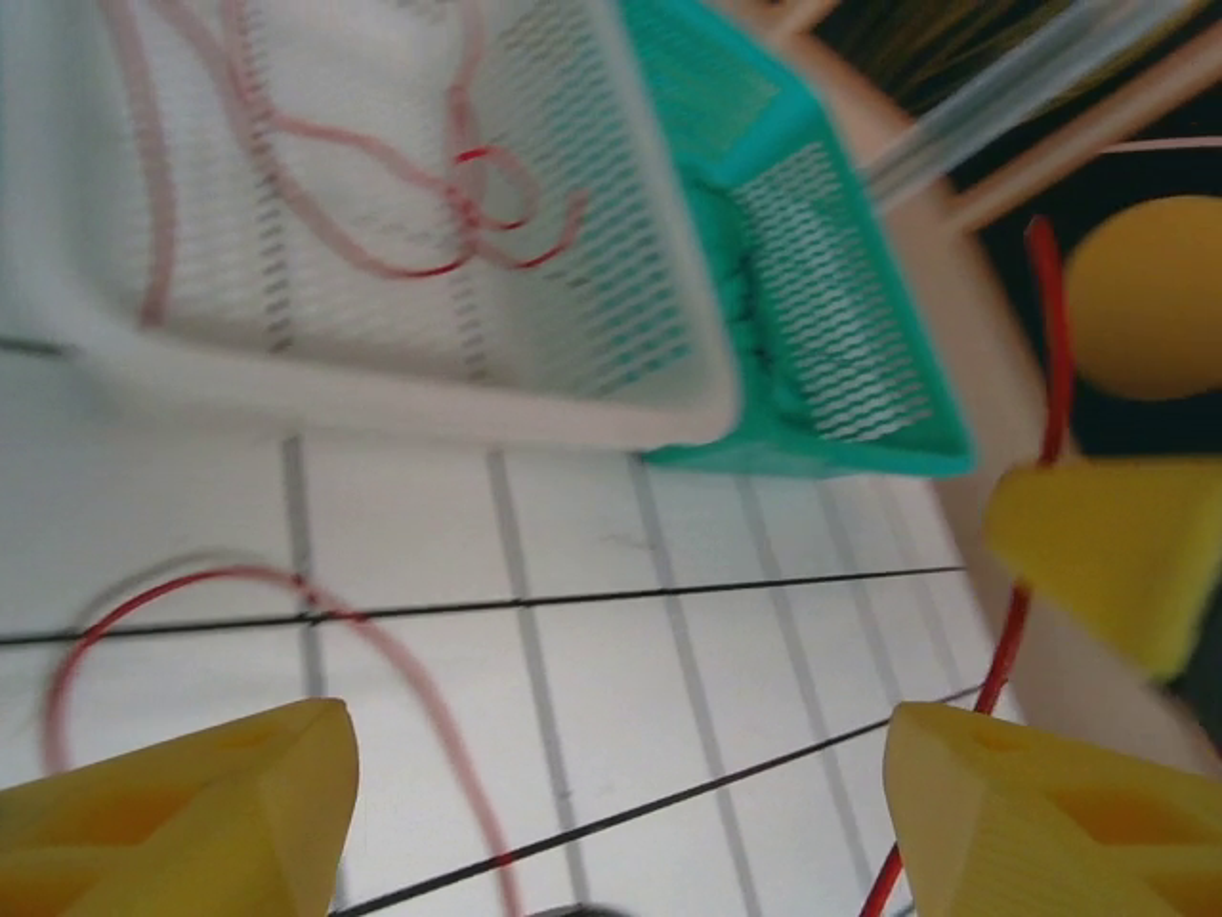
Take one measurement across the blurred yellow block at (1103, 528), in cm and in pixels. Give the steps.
Real span ≈ 2.9 cm
Opposite edges: (1103, 459), (1103, 640)
Apparent span = 640 - 459 = 181 px
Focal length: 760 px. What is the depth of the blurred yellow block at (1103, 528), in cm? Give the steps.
Depth = focal length · real span / apparent span = 760 · 2.9 / 181 = 12.2 cm
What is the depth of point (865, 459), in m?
0.404
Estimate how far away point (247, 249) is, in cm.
32.0
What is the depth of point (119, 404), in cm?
25.9
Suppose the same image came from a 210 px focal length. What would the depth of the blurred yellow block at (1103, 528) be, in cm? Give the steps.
Depth = focal length · real span / apparent span = 210 · 2.9 / 181 = 3.4 cm
